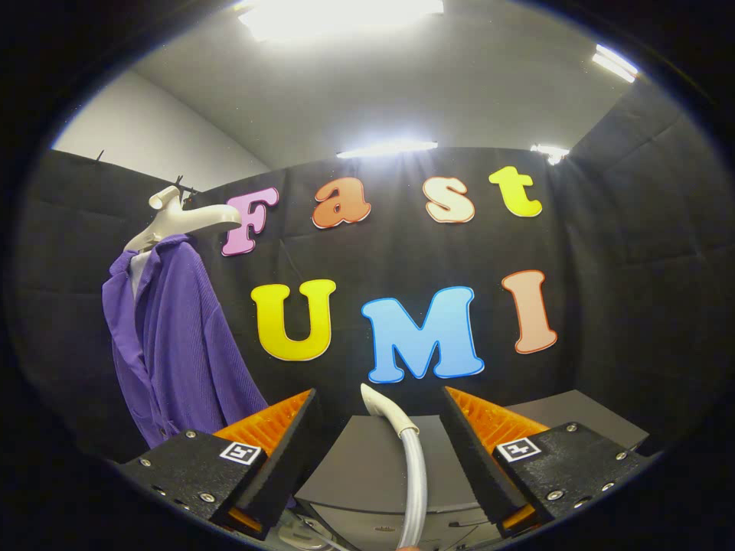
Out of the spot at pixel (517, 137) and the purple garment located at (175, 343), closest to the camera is the purple garment located at (175, 343).
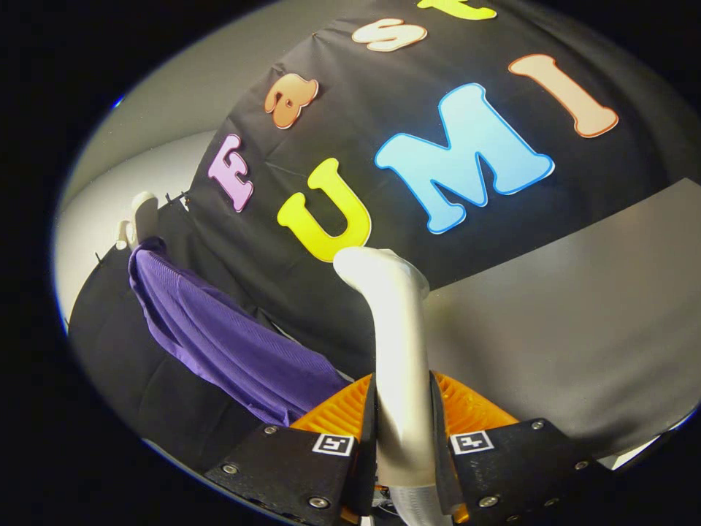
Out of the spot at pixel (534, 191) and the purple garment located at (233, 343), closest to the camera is the purple garment located at (233, 343).
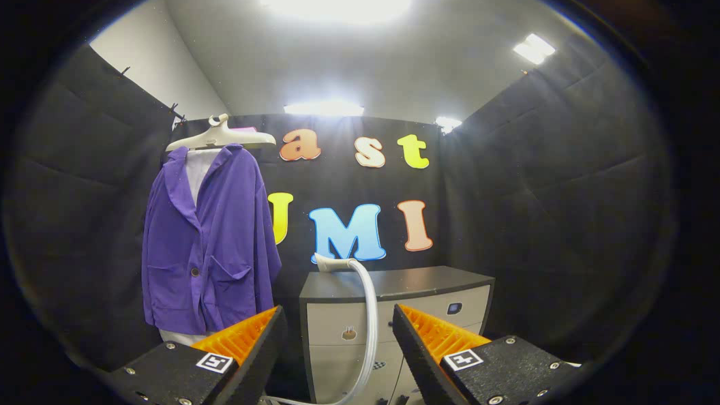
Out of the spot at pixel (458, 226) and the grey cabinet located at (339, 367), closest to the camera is the grey cabinet located at (339, 367).
